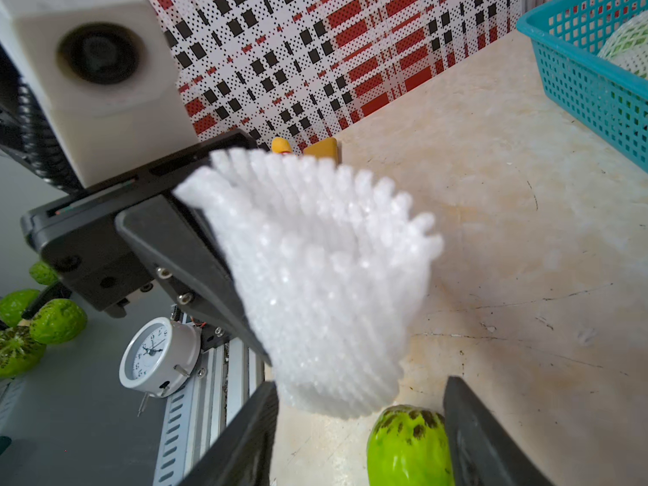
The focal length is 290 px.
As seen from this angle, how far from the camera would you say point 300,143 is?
696 mm

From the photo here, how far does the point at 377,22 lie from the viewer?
1.868 feet

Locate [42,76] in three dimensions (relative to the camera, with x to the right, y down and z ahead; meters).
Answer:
(-0.072, -0.040, 0.082)

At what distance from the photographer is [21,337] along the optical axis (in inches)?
22.58

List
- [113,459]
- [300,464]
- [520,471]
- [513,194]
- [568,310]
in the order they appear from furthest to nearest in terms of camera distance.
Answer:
[113,459], [513,194], [300,464], [568,310], [520,471]

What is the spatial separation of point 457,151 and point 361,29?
0.338 metres

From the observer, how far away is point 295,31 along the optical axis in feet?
1.833

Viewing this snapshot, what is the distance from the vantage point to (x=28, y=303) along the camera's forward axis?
27.19 inches

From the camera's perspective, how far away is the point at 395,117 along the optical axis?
0.559 m

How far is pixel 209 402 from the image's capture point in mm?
363

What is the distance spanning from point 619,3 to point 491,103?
0.602ft

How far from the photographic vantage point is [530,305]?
254mm

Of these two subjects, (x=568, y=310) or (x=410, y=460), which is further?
(x=568, y=310)

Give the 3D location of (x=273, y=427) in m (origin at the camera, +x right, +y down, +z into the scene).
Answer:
(-0.015, 0.053, 0.093)

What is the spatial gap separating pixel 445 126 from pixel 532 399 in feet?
1.309

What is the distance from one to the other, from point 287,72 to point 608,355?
0.643 m

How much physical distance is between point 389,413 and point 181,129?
0.695 ft

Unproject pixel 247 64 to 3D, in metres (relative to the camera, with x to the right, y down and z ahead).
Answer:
(-0.147, -0.329, 0.581)

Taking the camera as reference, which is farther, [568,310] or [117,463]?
[117,463]

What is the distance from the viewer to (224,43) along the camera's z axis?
553mm

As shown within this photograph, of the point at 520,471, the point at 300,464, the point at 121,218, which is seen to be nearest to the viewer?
the point at 520,471

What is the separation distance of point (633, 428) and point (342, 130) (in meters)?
0.593

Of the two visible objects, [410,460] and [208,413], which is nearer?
[410,460]
